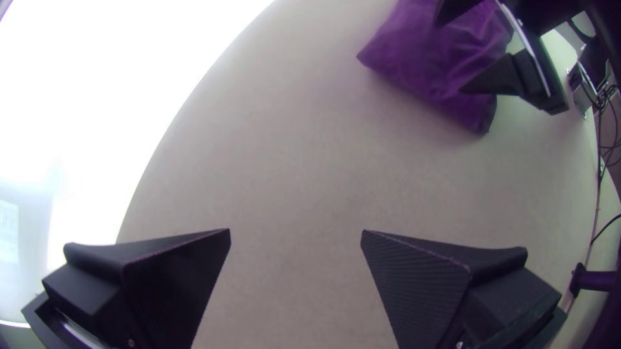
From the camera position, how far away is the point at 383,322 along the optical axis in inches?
7.28

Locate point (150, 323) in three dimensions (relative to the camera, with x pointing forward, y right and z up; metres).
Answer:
(0.045, -0.042, -0.042)

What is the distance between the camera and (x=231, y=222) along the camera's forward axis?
10.50 inches

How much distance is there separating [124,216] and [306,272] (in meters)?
0.377

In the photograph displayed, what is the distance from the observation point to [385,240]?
8.3 cm

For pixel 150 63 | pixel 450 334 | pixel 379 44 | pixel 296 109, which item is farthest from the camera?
pixel 150 63

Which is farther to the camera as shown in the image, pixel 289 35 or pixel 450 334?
pixel 289 35

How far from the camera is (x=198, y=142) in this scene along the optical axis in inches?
12.60

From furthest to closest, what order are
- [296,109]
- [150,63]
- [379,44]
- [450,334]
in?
[150,63], [296,109], [379,44], [450,334]

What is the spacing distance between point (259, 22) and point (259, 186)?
0.336m

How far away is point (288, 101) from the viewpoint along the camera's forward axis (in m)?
0.286

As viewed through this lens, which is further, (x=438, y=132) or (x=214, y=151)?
(x=214, y=151)

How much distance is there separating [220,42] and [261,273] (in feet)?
1.395

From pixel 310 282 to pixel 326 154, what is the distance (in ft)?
0.466

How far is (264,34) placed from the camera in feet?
1.125

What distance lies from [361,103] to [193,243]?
24.4 cm

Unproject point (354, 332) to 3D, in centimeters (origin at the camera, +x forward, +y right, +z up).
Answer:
(19.1, 6.4, -16.4)

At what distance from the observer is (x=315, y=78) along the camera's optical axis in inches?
11.12

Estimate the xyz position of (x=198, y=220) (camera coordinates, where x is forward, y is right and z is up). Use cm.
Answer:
(28.3, -13.1, -5.7)

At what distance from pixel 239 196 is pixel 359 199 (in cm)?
14.4

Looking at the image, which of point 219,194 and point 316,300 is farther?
point 219,194

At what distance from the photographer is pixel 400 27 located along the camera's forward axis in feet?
0.645

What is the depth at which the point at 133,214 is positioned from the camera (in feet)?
1.111
